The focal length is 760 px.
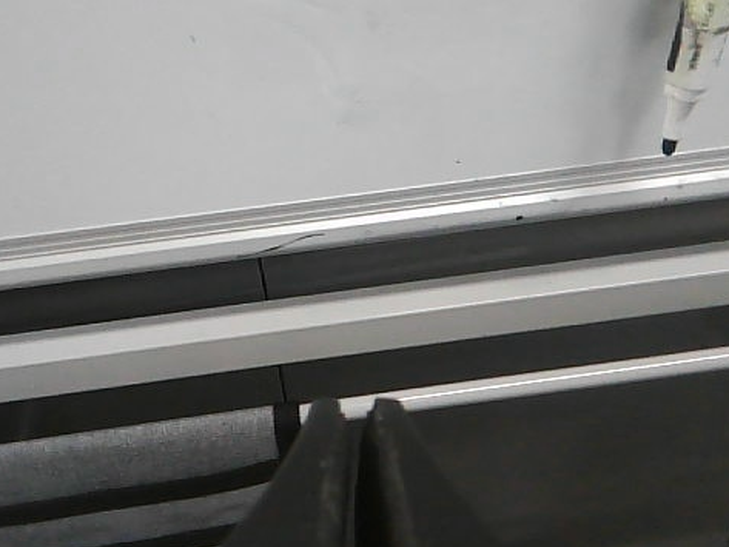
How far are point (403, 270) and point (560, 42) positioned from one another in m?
0.106

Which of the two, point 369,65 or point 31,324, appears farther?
point 31,324

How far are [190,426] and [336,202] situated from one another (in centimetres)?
12.9

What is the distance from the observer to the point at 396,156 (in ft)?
0.873

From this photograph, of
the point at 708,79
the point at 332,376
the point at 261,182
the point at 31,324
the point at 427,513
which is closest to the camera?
the point at 427,513

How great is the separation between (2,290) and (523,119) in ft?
0.651

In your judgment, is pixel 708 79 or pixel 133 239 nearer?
pixel 708 79

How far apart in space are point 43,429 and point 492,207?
21.2 centimetres

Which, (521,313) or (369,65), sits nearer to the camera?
(369,65)

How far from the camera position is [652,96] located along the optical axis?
26.6 centimetres

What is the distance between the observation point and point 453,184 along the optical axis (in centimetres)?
27.6

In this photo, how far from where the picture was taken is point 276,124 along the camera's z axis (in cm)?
25.3

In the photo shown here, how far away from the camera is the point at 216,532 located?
37.4 centimetres

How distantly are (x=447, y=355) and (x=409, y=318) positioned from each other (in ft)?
0.121

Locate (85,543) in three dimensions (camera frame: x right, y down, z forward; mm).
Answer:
(-131, 127, 366)

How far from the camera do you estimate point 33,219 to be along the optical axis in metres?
0.264

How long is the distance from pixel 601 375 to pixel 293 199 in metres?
0.170

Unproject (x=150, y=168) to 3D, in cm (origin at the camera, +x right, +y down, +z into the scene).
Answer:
(-7.3, -3.6, 25.8)

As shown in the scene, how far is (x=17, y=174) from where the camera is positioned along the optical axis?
253 millimetres

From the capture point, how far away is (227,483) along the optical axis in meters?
0.356

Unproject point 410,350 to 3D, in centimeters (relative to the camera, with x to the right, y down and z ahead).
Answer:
(2.0, 3.3, 32.9)

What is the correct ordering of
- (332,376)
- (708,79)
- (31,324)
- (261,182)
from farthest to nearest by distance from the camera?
(332,376), (31,324), (261,182), (708,79)

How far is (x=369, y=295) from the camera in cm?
31.0
